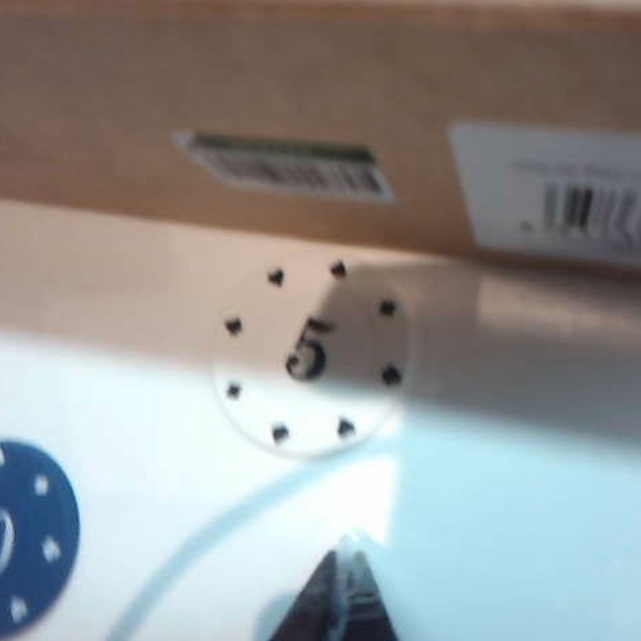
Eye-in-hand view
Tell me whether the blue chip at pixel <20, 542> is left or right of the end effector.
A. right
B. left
B.
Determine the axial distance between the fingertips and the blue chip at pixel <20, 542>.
0.014 m
